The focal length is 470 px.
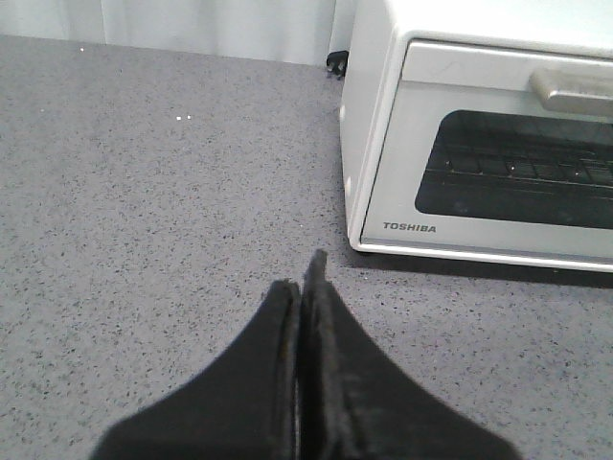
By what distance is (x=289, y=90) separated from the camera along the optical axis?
2.053 ft

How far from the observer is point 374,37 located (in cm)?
33.6

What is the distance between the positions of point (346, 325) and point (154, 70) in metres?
0.607

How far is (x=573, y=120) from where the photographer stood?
0.975ft

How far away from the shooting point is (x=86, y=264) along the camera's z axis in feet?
1.228

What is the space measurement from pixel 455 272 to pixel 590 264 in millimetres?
100

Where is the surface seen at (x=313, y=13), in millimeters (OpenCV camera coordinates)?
(9, -267, 644)

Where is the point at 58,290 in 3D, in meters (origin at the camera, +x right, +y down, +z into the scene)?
(-0.184, 0.059, 0.353)

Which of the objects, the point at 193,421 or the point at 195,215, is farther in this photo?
the point at 195,215

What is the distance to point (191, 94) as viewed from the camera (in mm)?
594

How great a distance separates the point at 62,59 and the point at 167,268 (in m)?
0.407

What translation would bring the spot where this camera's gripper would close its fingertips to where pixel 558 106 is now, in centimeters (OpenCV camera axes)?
(13.9, -9.0, 14.6)

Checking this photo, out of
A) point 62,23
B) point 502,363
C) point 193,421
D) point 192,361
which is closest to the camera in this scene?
point 193,421

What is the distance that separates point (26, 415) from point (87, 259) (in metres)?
0.126

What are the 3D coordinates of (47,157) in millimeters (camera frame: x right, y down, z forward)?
(-256, -53, 471)

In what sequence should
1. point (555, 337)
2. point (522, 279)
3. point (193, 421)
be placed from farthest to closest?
point (522, 279) → point (555, 337) → point (193, 421)

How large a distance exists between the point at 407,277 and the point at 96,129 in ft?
1.195

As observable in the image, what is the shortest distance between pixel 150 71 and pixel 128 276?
0.355 metres

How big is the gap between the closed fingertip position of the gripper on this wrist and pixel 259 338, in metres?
0.027

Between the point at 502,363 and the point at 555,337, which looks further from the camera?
the point at 555,337

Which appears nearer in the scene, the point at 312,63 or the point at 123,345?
the point at 123,345

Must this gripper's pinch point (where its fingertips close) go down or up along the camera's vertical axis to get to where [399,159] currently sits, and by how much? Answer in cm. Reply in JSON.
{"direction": "up", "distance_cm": 6.8}

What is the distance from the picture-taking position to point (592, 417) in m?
0.314

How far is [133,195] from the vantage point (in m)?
0.441

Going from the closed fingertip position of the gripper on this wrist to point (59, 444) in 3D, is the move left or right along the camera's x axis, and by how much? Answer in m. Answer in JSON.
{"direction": "left", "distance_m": 0.142}

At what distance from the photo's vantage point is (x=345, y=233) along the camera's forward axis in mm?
429

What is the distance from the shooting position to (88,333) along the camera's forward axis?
329mm
